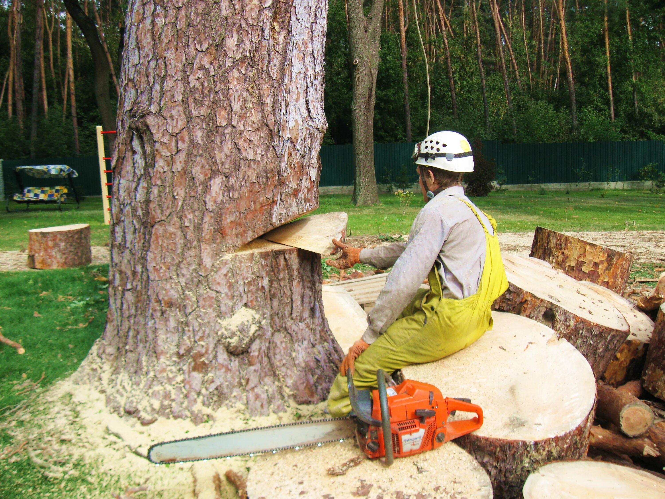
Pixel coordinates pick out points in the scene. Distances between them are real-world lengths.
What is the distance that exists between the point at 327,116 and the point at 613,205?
1599cm

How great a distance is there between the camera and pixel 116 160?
2543 mm

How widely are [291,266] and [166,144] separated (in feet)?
2.72

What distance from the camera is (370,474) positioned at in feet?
6.64

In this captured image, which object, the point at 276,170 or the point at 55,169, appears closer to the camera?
the point at 276,170

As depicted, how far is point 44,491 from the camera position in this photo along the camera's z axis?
2.10 m

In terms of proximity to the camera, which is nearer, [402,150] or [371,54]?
[371,54]

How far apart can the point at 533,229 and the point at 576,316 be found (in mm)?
6890

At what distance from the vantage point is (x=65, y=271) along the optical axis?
434cm

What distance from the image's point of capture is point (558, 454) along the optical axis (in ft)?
7.01

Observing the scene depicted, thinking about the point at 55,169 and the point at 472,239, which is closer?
the point at 472,239

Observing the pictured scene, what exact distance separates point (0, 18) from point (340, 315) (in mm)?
34775

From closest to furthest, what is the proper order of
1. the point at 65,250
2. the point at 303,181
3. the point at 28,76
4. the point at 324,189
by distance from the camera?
the point at 303,181
the point at 65,250
the point at 324,189
the point at 28,76

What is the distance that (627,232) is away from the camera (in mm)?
9250

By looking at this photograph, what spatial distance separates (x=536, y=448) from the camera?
6.86ft

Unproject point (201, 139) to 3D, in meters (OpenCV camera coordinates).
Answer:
(-0.60, -0.50, 2.35)

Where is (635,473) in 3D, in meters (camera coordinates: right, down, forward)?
(1.24, 0.91, 2.11)

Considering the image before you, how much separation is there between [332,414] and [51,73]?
32.2m

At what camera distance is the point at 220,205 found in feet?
7.82

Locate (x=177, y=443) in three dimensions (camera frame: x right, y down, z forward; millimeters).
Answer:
(-669, 835, 2229)

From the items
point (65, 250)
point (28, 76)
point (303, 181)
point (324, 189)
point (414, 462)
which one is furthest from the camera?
point (28, 76)

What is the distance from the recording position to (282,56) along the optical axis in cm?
246

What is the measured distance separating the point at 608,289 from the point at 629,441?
1.71m
